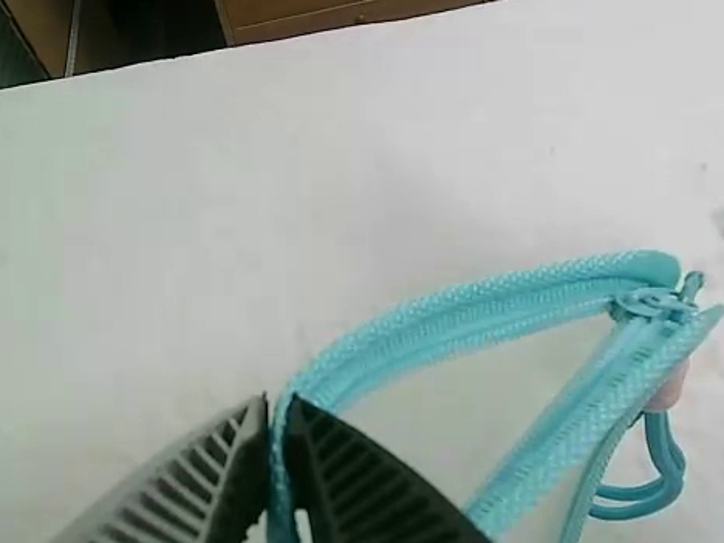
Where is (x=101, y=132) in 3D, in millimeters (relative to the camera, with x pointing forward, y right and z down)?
(425, -162, -87)

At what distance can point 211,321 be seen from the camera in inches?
13.97

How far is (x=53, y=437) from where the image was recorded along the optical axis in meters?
0.328

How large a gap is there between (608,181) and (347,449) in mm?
313

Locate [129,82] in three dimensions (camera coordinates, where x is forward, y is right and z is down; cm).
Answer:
(44.4, -15.1, -12.2)

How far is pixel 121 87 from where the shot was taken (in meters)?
0.443

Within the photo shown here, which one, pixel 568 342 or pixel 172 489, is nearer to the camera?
pixel 172 489

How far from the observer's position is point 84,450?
0.324 meters

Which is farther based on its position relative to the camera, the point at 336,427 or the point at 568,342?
the point at 568,342

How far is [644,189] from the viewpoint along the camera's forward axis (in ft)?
1.251

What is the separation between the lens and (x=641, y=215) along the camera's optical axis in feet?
1.224

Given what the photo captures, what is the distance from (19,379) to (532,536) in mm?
254

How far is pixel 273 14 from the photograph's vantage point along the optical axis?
51.64 inches

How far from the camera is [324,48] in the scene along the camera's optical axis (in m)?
0.449

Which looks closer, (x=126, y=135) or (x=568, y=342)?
(x=568, y=342)

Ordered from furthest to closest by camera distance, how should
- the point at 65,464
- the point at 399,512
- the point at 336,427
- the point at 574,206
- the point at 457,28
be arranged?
the point at 457,28
the point at 574,206
the point at 65,464
the point at 336,427
the point at 399,512

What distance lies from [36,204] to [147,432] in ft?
0.537

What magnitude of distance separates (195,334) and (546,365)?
6.79 inches

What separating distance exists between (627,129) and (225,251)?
233mm

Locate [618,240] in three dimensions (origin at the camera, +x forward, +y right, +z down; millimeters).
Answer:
(367, 130, -16)

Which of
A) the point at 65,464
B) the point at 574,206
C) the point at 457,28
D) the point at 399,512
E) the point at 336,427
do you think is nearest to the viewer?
the point at 399,512

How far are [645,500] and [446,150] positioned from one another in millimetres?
205

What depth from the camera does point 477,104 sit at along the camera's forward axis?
1.370 ft
